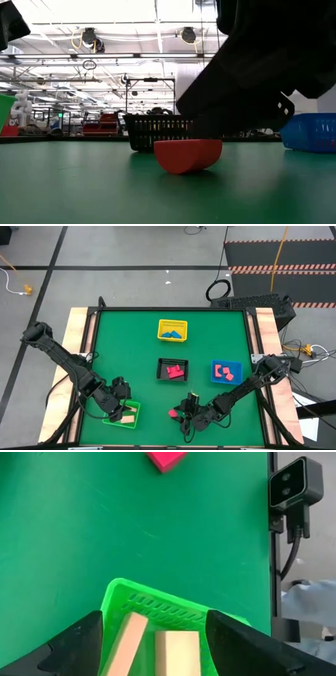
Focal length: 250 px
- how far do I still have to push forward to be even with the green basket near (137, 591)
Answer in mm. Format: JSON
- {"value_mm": 58}
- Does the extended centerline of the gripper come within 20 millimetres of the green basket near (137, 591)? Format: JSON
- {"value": true}
